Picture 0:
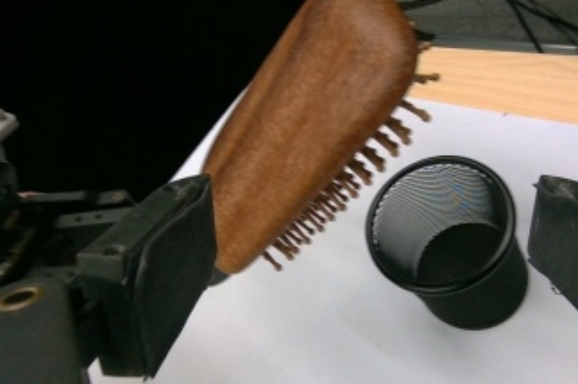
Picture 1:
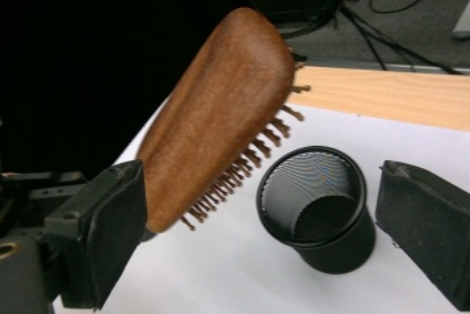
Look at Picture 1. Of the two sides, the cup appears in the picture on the right.
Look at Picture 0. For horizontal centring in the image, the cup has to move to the left.
